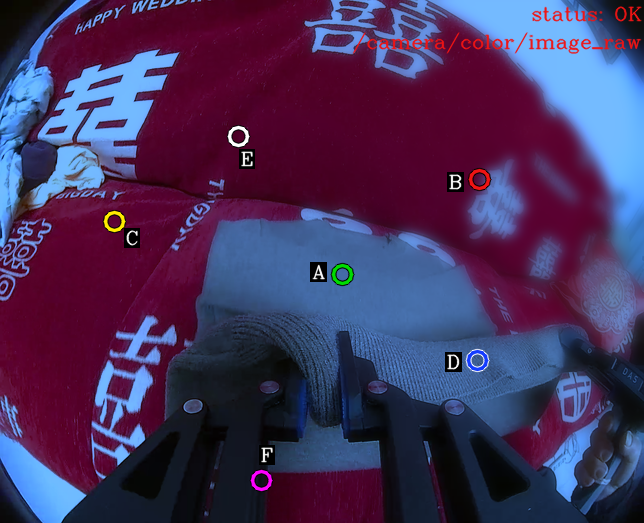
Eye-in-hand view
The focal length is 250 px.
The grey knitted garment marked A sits 337 mm from the camera.
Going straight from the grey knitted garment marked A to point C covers 379 mm.
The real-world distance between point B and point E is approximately 469 mm.
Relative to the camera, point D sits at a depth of 156 mm.
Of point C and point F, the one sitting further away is point C.
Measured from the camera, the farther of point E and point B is point B.
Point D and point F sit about 174 mm from each other.
